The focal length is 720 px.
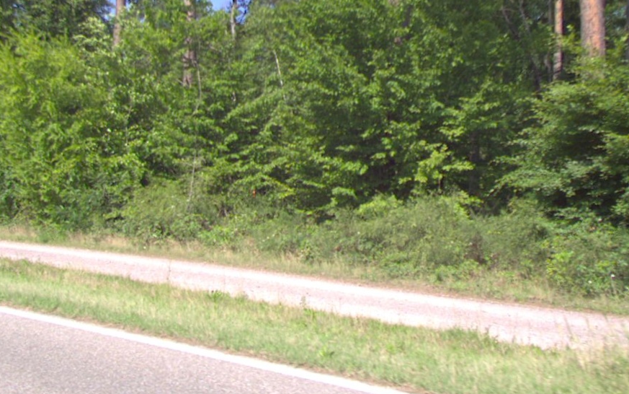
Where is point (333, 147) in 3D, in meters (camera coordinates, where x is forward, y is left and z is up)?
(17.51, -0.43, 1.16)

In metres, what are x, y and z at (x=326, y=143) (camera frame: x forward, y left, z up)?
(17.04, -0.24, 1.24)

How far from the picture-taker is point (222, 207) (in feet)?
70.4

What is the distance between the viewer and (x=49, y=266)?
41.2ft

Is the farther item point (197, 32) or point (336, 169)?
point (197, 32)

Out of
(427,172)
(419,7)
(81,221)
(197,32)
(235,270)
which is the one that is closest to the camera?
(235,270)

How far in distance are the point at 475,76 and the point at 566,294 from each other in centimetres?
814

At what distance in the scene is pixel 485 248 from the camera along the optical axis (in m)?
14.1

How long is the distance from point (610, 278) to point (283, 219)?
11.1 m

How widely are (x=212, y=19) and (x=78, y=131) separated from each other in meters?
4.82

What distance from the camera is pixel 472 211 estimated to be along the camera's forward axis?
45.2 feet

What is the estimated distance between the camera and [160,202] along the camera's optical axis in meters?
19.2

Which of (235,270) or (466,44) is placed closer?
(235,270)

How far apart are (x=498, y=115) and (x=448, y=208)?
2589 mm

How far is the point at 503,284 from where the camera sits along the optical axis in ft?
40.8

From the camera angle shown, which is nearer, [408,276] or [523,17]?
[408,276]

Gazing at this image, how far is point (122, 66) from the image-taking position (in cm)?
2149

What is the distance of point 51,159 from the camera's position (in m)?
20.0

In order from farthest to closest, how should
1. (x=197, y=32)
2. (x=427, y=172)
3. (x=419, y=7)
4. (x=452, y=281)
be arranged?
(x=197, y=32) → (x=419, y=7) → (x=427, y=172) → (x=452, y=281)

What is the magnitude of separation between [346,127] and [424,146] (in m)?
3.34

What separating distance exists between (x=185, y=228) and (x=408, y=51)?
274 inches

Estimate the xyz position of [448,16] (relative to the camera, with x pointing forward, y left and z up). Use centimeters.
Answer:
(1885, -344, 455)

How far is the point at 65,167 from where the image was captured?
19.3m
